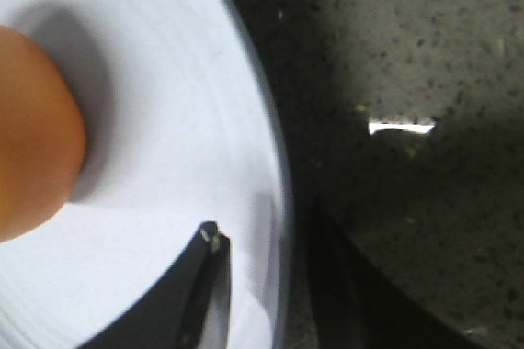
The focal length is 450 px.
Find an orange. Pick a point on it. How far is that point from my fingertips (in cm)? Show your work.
Where the fingertips would meet: at (268, 253), depth ≈ 11.7 cm
Orange: at (24, 119), depth ≈ 13.0 cm
Forward = object depth - fingertip depth = 13.0 - 11.7 = 1.3 cm
Right of the fingertips ≈ -6.9 cm
Down from the fingertips ≈ -3.5 cm
Distance = sqrt(forward^2 + right^2 + down^2) = sqrt(1.3^2 + (-6.9)^2 + (-3.5)^2) = 7.8 cm
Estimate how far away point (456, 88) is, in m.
0.11
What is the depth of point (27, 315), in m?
0.20
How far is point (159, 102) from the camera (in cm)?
14.4
